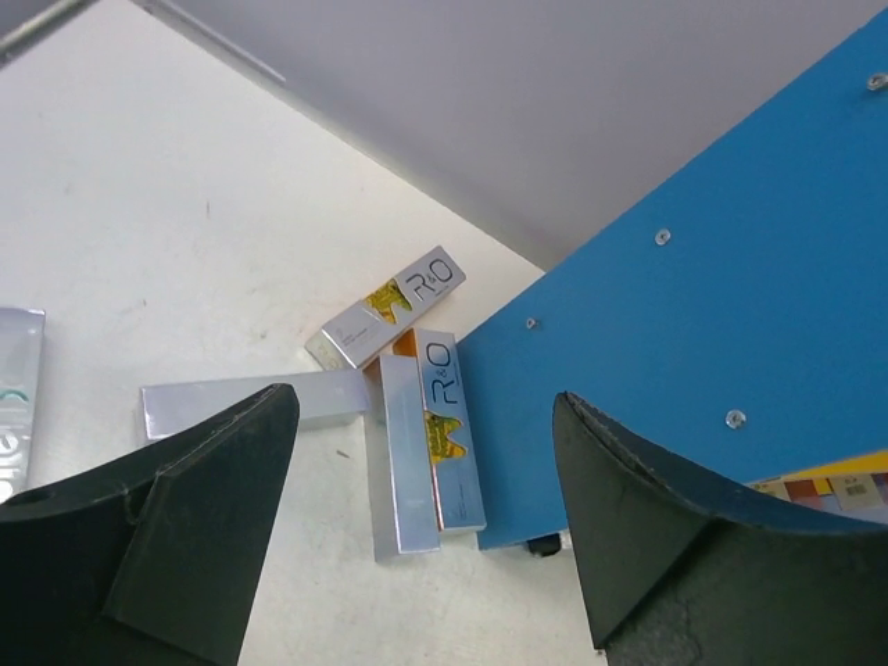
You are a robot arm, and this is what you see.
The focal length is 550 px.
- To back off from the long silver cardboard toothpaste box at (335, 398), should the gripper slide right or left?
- right
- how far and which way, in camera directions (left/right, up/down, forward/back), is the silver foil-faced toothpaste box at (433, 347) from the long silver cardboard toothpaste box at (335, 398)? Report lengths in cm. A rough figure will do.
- 8 centimetres right, then 4 centimetres up, then 8 centimetres forward
